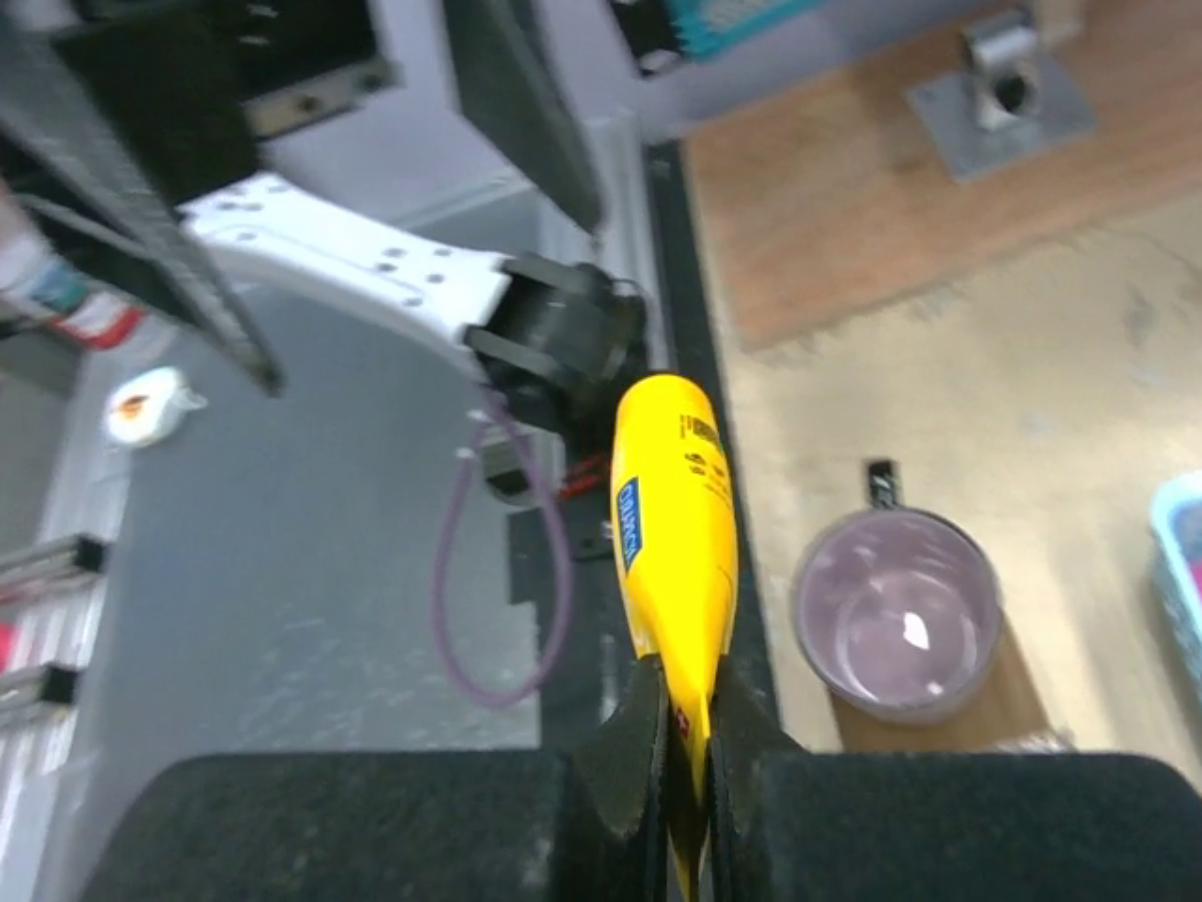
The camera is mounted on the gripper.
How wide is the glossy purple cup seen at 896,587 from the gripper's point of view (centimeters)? 9.2 cm
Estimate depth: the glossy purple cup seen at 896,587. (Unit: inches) 17.0 in
